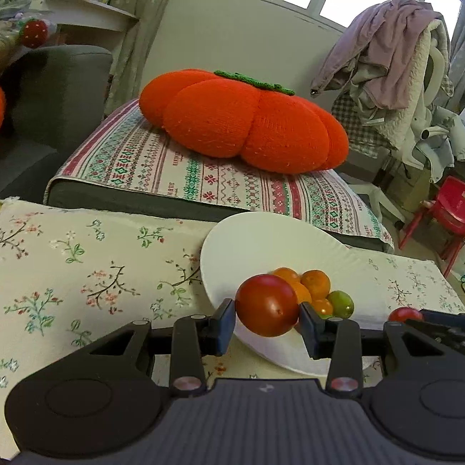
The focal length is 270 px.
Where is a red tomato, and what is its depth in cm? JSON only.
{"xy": [265, 300], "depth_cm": 14.0}
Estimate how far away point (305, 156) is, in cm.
35.1
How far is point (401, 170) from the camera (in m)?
1.97
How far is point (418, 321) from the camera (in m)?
0.18
